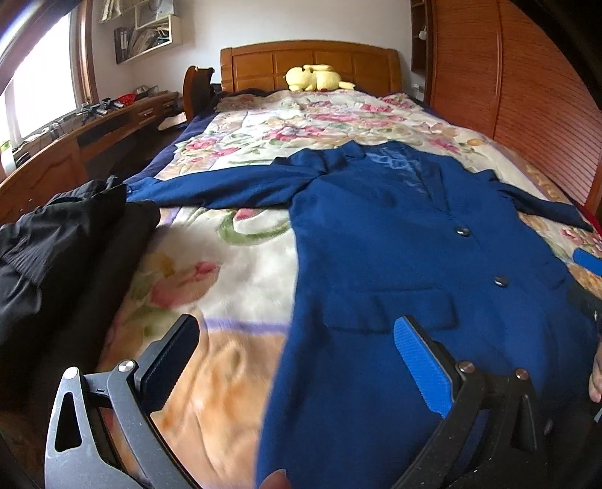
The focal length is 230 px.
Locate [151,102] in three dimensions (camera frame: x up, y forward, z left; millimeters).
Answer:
(1033, 1135, 1000)

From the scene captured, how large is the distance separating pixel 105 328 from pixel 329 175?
0.365 meters

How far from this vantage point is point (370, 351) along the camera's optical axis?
0.535ft

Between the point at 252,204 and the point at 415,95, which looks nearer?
the point at 252,204

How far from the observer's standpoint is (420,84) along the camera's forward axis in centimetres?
137.1

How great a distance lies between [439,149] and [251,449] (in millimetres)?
807

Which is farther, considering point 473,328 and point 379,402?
point 473,328

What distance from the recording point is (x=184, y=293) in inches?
9.03

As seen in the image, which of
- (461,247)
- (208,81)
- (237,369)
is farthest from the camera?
(208,81)

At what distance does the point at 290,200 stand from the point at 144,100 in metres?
1.731

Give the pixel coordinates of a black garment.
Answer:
(49, 240)

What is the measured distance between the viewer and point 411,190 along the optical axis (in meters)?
0.356

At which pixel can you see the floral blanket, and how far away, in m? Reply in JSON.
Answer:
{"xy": [240, 263], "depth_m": 0.262}

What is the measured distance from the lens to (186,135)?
2.545ft

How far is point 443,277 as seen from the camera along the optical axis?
0.698ft

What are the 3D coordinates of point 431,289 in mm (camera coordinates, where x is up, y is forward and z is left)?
(-38, 203, -135)

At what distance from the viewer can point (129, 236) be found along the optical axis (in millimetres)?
250

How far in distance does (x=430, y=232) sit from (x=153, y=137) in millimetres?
1640

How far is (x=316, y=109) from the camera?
1013 mm
